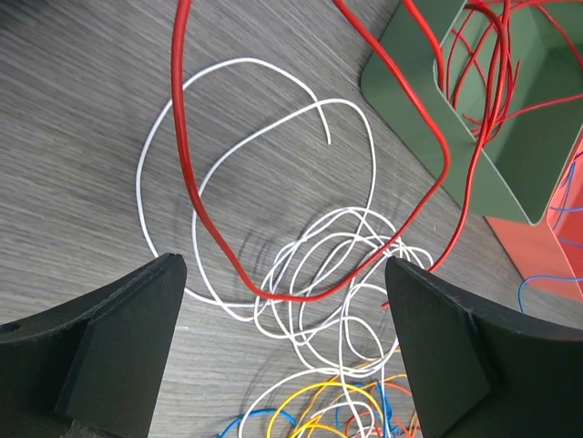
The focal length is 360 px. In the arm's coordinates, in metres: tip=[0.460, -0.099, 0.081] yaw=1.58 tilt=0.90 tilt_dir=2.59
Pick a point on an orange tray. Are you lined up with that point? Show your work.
Orange tray: at (537, 253)
Going straight down, the gripper lands at: (223, 239)
Error right in the image ≈ 0.303 m
Error up in the image ≈ -0.042 m
Image right, in the arm's axes = (cos(yaw), sin(yaw)) = (cos(1.58), sin(1.58)) = (-0.009, 1.000)
Image up, in the arm's axes = (-sin(yaw), cos(yaw)) = (-1.000, -0.009)
Move = error right × image right + error up × image up = 0.303 × (-0.009, 1.000) + (-0.042) × (-1.000, -0.009) = (0.039, 0.303) m
Target = tip + move = (0.460, -0.099) + (0.039, 0.303) = (0.499, 0.204) m
Distance to move = √(0.039² + 0.303²) = 0.305 m
Lined up (within 0.02 m)? 0.305 ≥ 0.02, so no
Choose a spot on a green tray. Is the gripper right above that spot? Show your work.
Green tray: at (521, 166)
Going straight down, the gripper lands at: (223, 239)
Error right in the image ≈ 0.268 m
Error up in the image ≈ 0.041 m
Image right, in the arm's axes = (cos(yaw), sin(yaw)) = (cos(1.58), sin(1.58)) = (-0.009, 1.000)
Image up, in the arm's axes = (-sin(yaw), cos(yaw)) = (-1.000, -0.009)
Move = error right × image right + error up × image up = 0.268 × (-0.009, 1.000) + 0.041 × (-1.000, -0.009) = (-0.043, 0.268) m
Target = tip + move = (0.460, -0.099) + (-0.043, 0.268) = (0.417, 0.169) m
Distance to move = √((-0.043)² + 0.268²) = 0.271 m
Lined up (within 0.02 m)? 0.271 ≥ 0.02, so no
